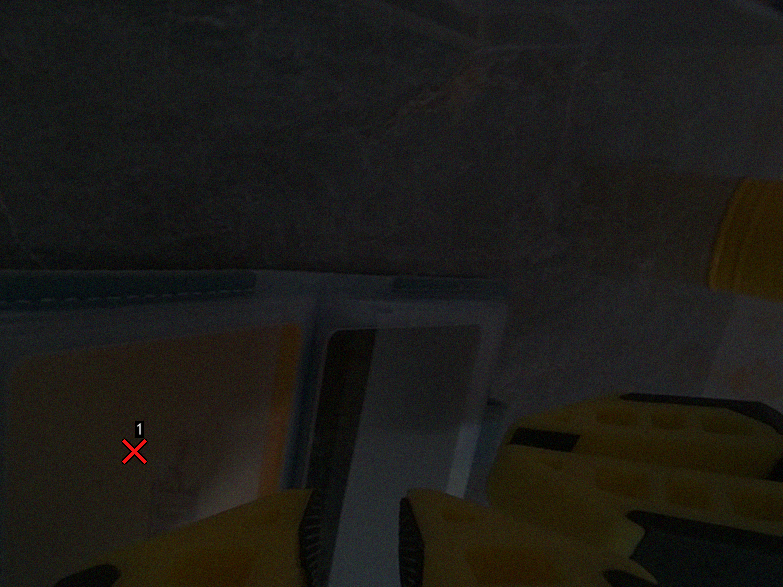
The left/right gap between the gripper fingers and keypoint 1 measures 4 cm to the left.
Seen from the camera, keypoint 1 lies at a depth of 8 cm.
